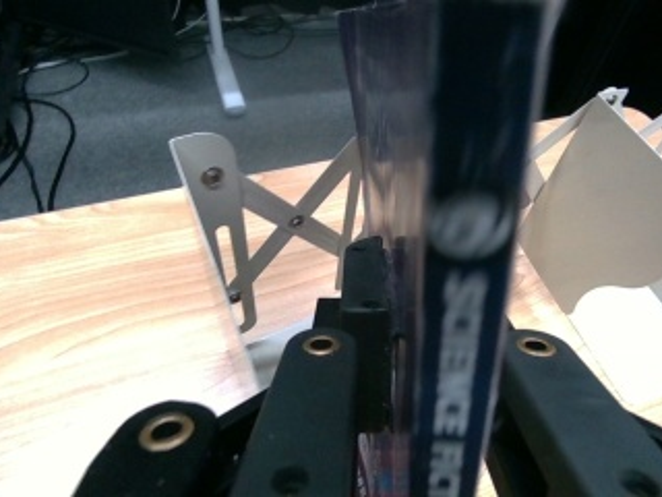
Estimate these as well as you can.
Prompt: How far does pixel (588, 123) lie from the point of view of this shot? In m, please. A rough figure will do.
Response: The depth of pixel (588, 123) is 0.25 m.

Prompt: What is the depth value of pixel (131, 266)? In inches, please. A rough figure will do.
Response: Measured from the camera, pixel (131, 266) is 13 in away.

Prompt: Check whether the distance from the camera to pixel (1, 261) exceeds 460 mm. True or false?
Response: False.

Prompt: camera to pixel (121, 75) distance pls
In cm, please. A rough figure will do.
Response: Along the camera's viewing axis, pixel (121, 75) is 159 cm out.

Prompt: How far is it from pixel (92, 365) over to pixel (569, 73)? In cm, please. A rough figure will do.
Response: The distance of pixel (92, 365) from pixel (569, 73) is about 138 cm.

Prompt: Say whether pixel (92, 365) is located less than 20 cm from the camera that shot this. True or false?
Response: False.

